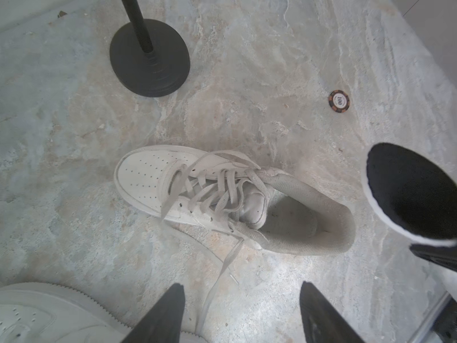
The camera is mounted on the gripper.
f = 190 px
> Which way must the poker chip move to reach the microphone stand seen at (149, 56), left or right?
Left.
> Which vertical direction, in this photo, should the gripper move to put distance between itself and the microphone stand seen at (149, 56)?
Down.
